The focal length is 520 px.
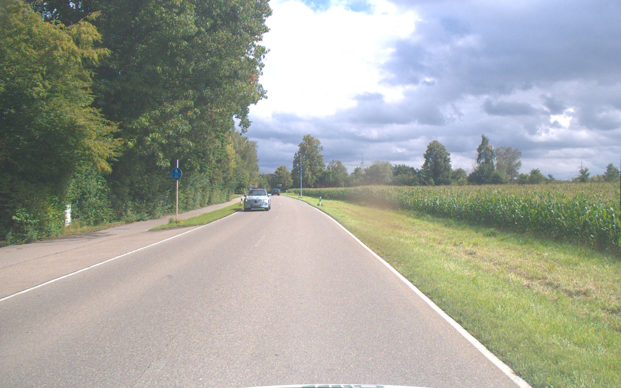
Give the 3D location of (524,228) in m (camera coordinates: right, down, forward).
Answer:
(8.32, 1.43, 20.77)

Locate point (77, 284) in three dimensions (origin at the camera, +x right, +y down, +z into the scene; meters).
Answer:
(-4.10, 1.54, 8.99)

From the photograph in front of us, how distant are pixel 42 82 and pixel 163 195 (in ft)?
54.6

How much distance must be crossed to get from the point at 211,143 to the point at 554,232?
27461 mm

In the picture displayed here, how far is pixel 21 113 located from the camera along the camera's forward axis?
62.9ft

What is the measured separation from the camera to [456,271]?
10.4m

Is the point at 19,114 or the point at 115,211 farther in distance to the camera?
the point at 115,211

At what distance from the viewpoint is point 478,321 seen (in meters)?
6.08

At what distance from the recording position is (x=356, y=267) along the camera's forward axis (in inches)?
419

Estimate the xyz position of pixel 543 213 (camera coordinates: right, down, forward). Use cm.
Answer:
(837, 78, 1921)

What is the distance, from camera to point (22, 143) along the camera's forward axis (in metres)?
17.5

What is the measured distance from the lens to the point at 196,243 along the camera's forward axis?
15.4 metres

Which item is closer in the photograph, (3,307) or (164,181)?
(3,307)

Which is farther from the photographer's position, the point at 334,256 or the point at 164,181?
the point at 164,181

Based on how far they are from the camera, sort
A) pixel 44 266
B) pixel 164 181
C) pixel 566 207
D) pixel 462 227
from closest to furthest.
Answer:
pixel 44 266
pixel 566 207
pixel 462 227
pixel 164 181

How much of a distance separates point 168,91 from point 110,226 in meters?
8.05

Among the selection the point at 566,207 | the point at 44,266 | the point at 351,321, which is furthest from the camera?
the point at 566,207

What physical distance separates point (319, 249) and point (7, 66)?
11390 mm

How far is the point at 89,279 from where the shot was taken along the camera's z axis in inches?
365

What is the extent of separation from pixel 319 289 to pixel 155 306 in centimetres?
260

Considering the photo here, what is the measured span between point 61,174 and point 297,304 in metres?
16.3

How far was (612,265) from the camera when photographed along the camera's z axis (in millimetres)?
11803

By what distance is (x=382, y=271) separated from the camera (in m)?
10.0
